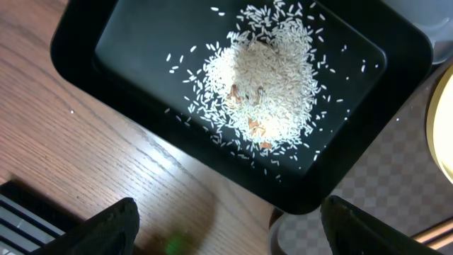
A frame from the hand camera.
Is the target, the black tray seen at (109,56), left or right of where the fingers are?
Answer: left
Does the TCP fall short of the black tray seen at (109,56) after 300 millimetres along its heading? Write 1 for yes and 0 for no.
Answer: 0
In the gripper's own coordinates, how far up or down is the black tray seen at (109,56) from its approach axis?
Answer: up 37 millimetres
